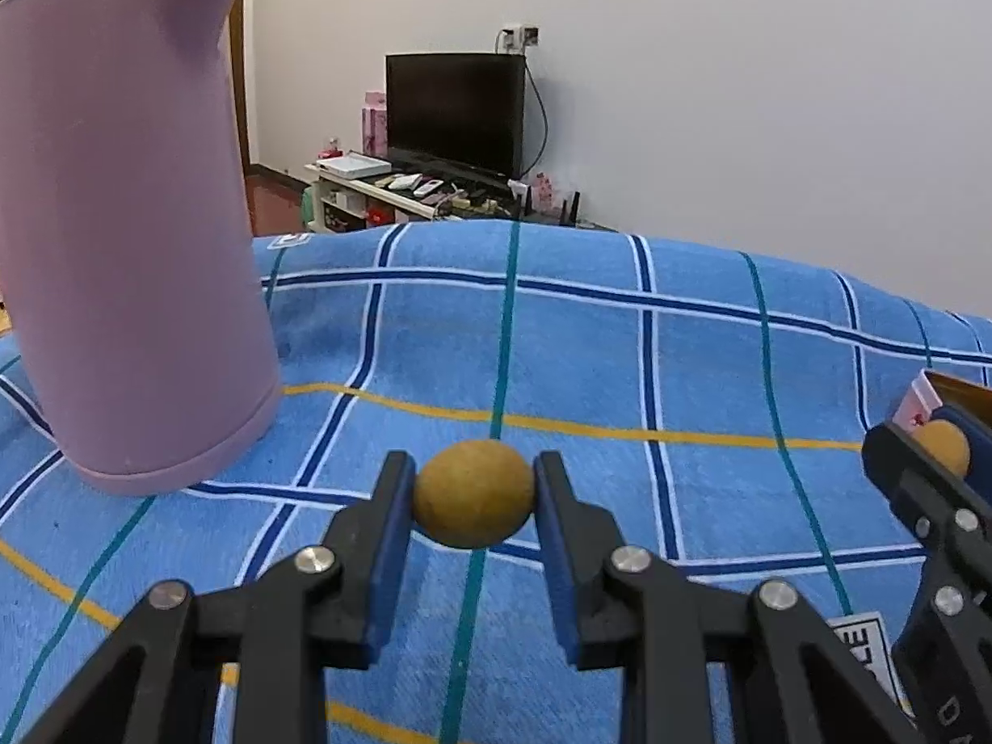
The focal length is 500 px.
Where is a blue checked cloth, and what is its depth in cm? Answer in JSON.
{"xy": [708, 393], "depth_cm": 24.7}
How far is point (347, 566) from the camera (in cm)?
7.6
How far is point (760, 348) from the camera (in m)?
0.257
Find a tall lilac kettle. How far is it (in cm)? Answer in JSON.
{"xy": [98, 94], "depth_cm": 11.4}
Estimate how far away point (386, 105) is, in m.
1.987
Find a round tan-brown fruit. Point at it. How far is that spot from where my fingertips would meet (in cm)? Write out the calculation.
Where the fingertips would meet: at (472, 471), depth ≈ 13.1 cm
Round tan-brown fruit: at (475, 491), depth ≈ 10.4 cm
Forward = object depth - fingertip depth = 10.4 - 13.1 = -2.7 cm
Right of the fingertips ≈ 0.1 cm
Down from the fingertips ≈ -0.3 cm
Straight-line distance = √(forward² + right² + down²) = √((-2.7)² + 0.1² + (-0.3)²) = 2.7 cm
